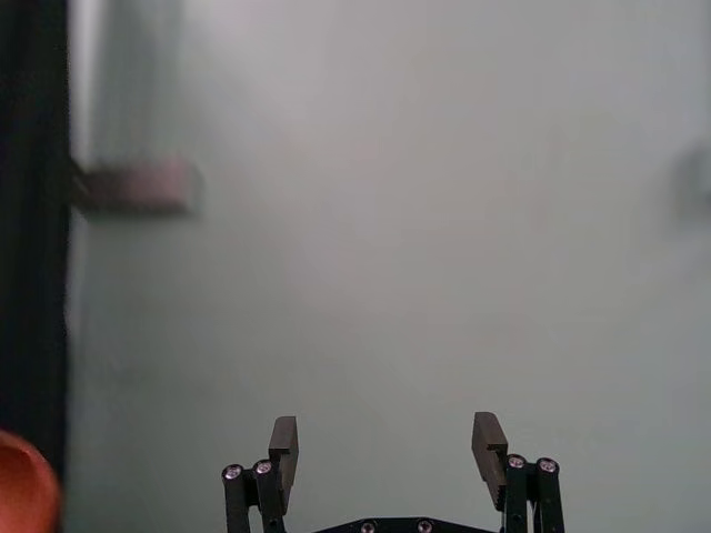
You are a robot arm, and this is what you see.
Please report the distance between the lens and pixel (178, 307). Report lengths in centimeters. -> I'd say 79.3 cm.
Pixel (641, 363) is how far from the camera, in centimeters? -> 58.8 cm, roughly.
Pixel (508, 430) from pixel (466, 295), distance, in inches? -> Estimated: 7.9 in.
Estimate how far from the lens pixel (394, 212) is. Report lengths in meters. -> 0.698 m or so.
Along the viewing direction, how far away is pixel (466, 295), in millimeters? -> Approximately 657 mm.
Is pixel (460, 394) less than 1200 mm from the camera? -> yes
